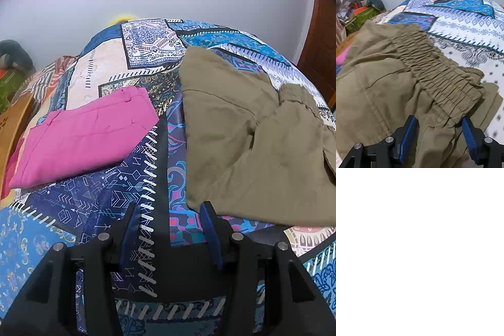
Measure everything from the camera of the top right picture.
> What's the depth to pixel (483,118)?
About 11.2 cm
> Is the gap between the camera and pixel (444,27) smaller than 12 cm? Yes or no?
No
> Along the viewing direction, how far away is pixel (441,133)?
About 10.4 cm
